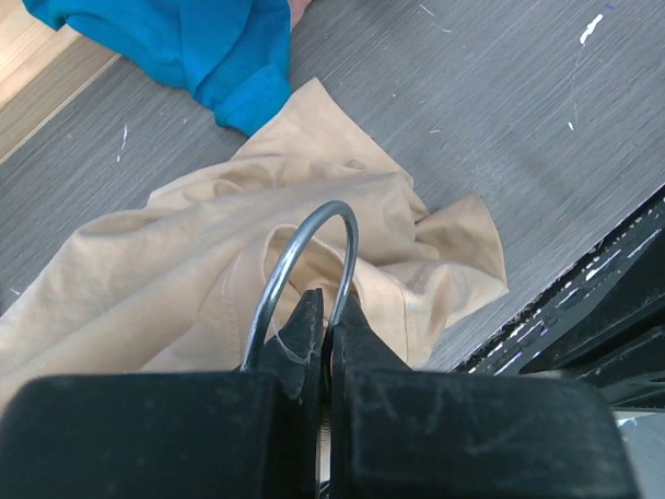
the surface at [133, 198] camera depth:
412 mm
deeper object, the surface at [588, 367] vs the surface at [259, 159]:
the surface at [259, 159]
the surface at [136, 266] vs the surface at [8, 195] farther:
the surface at [8, 195]
